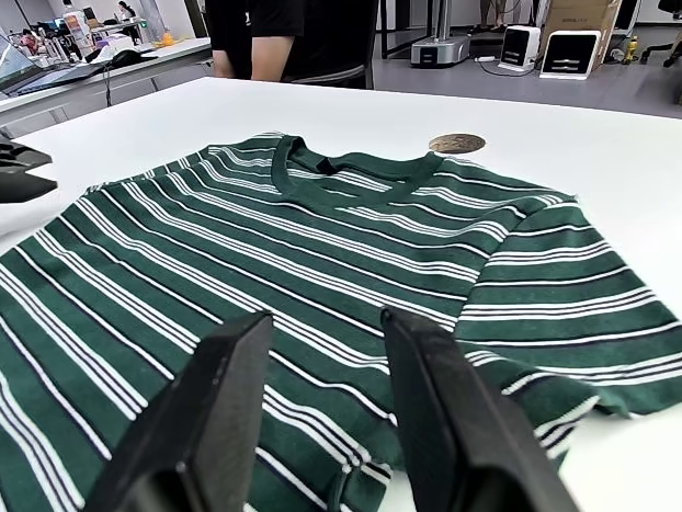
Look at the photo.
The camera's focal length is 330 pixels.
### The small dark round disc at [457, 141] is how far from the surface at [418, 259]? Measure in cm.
17.4 centimetres

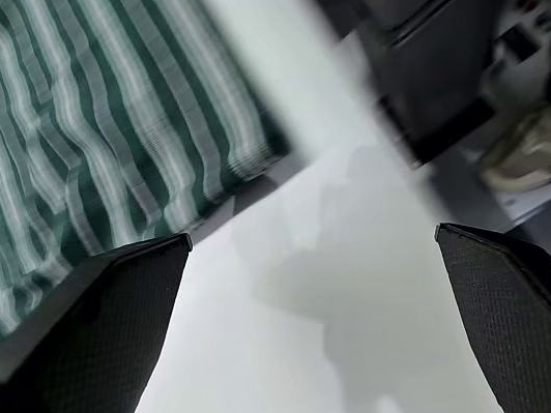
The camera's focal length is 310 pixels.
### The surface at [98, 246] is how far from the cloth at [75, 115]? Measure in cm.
8.2 centimetres

